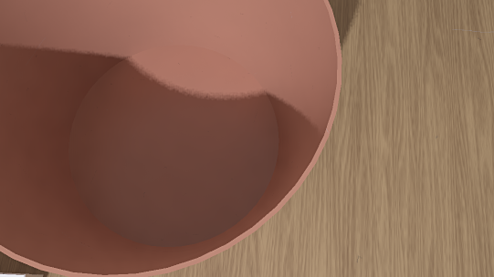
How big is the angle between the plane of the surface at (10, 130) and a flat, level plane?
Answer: Approximately 81 deg.
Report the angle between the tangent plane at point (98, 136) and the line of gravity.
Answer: Approximately 90 deg.
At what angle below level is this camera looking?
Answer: Approximately 73 deg.
